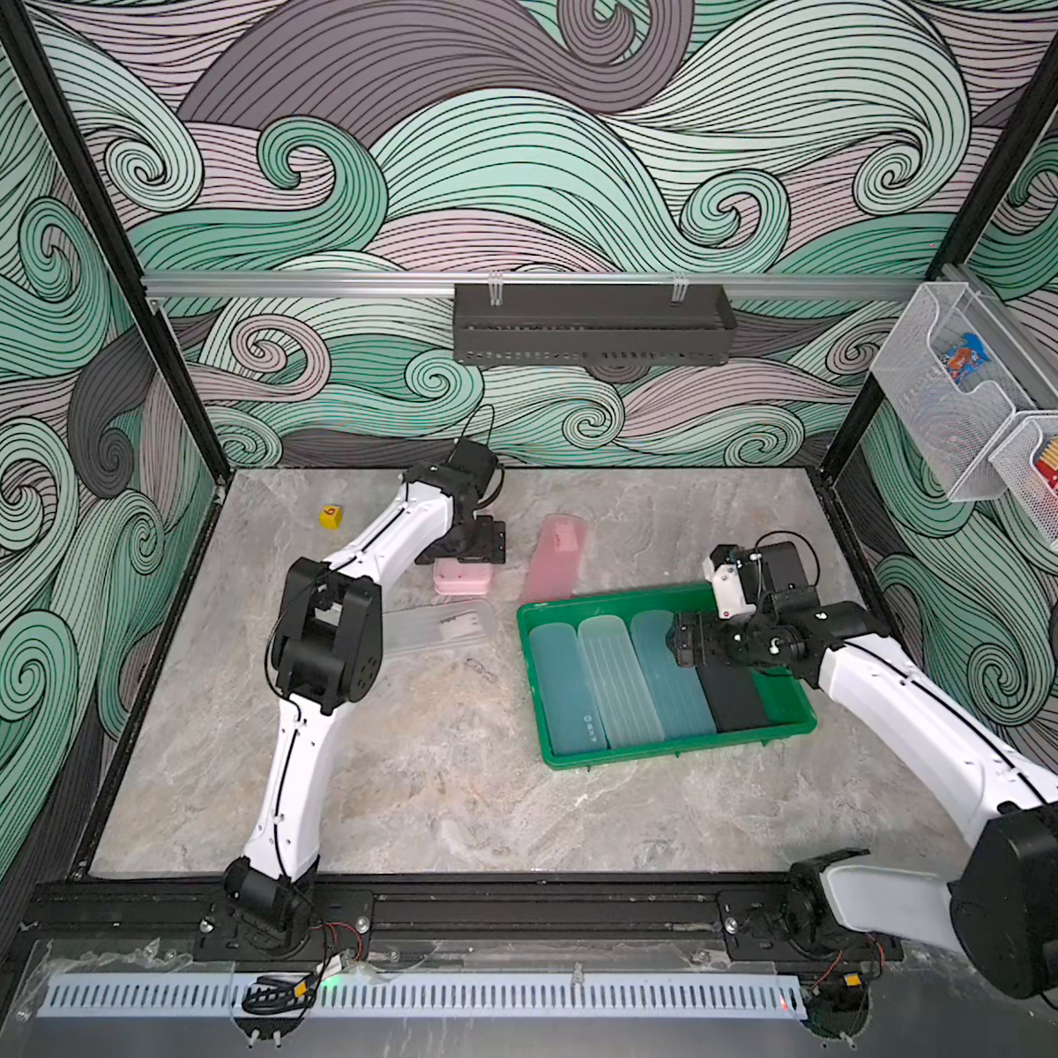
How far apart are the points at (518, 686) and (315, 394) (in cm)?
63.0
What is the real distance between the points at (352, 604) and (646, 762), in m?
0.508
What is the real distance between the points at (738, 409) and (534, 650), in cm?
59.8
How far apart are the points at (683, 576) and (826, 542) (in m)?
0.275
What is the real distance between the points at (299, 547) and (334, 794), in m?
0.436
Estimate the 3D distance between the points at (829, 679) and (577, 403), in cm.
71.3
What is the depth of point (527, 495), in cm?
120.3
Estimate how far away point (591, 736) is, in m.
0.879
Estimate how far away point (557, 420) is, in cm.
120.3
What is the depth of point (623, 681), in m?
0.929
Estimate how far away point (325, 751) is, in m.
0.635
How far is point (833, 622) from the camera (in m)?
0.594
